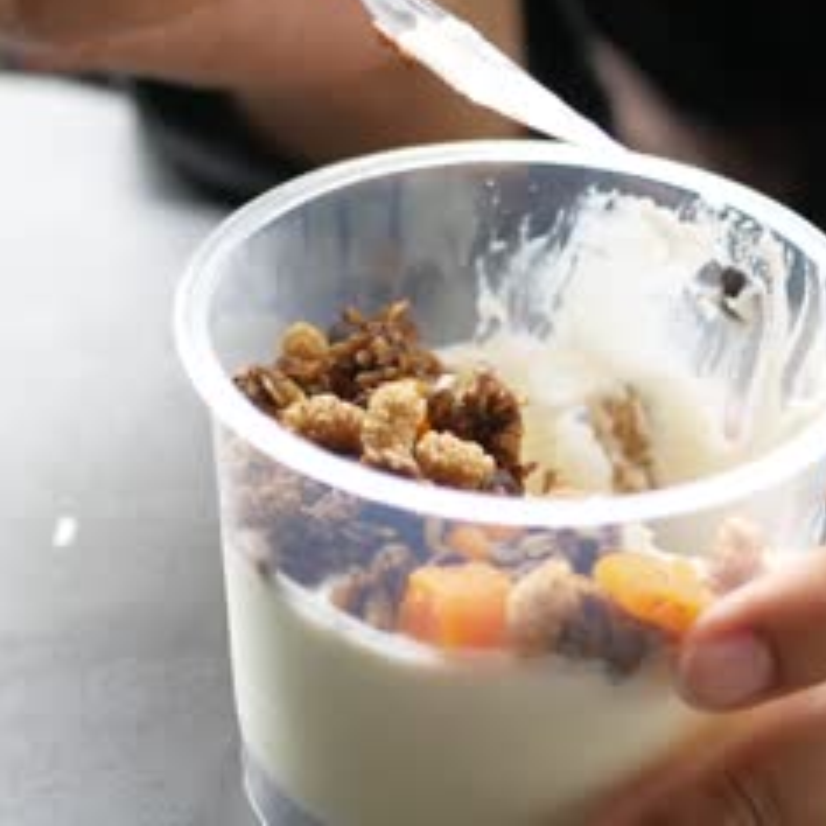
**Question:** What's the actual width across the dried fruit piece near (456,607)?
**Answer:** 0.013 m.

